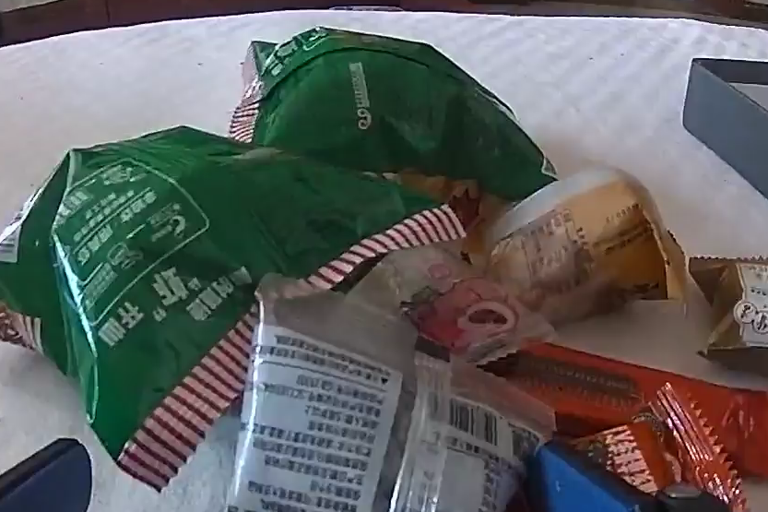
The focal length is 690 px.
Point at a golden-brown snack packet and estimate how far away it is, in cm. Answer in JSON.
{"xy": [583, 246], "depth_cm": 20.1}
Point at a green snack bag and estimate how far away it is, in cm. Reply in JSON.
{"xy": [127, 271], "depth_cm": 15.4}
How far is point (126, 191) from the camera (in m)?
0.17
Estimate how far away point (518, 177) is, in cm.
25.4
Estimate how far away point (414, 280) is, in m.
0.18
